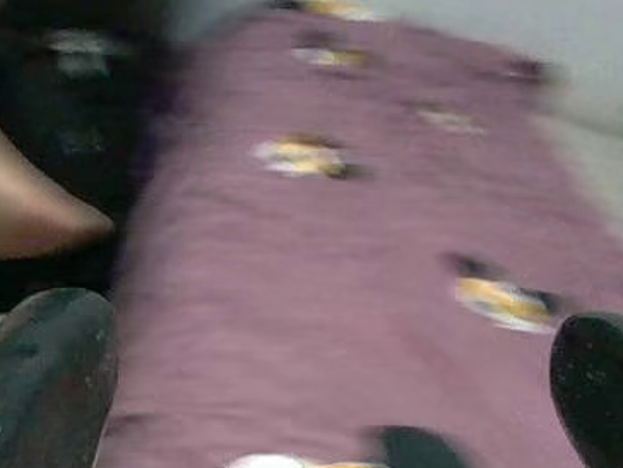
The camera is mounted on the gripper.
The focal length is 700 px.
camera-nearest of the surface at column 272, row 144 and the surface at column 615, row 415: the surface at column 615, row 415
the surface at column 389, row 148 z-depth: 38.9 in
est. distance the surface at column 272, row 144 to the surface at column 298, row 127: 2.6 in
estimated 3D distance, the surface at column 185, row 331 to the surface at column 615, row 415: 20.2 in
